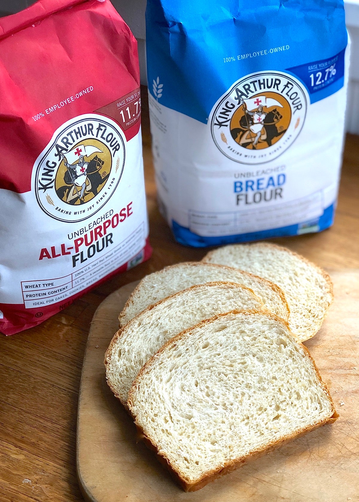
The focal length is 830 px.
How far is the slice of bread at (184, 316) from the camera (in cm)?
53.4
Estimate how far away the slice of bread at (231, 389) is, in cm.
50.3
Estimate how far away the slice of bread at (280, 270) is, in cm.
57.9
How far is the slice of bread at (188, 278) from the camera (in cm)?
56.5
